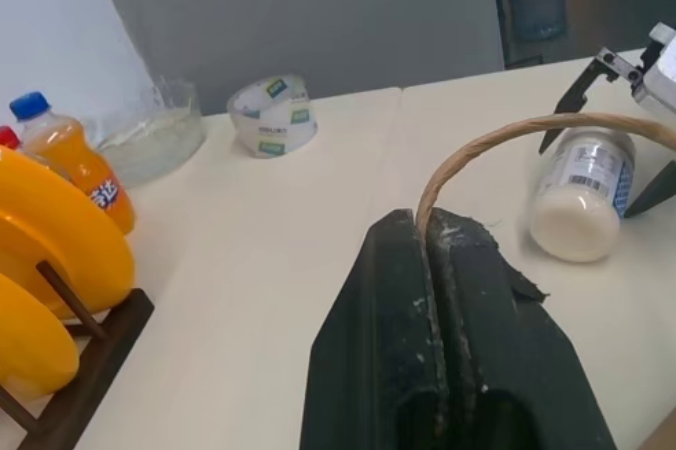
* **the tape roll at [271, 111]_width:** 84 mm
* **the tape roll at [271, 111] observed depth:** 568 mm
